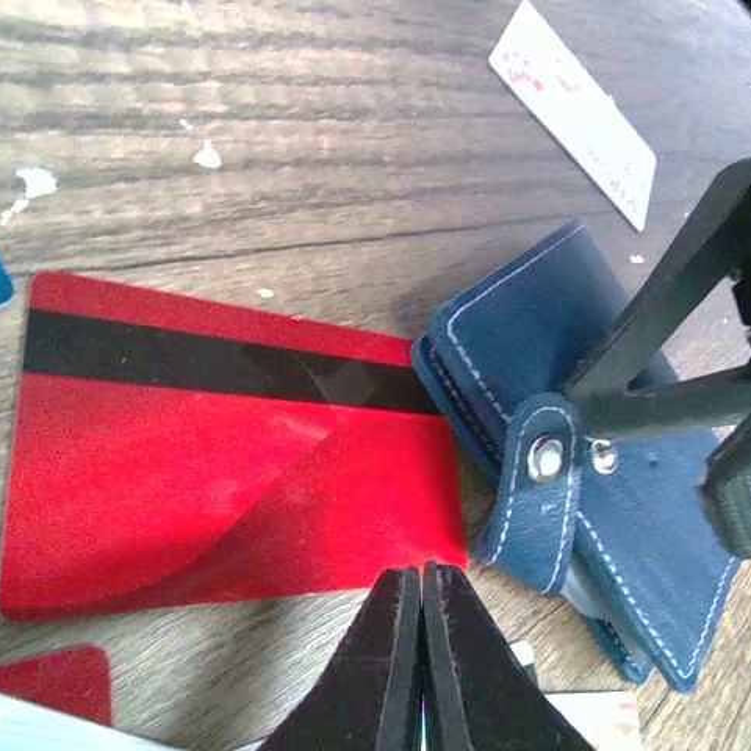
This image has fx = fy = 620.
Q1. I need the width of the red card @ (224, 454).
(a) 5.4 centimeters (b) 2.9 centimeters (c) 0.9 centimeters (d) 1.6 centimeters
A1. a

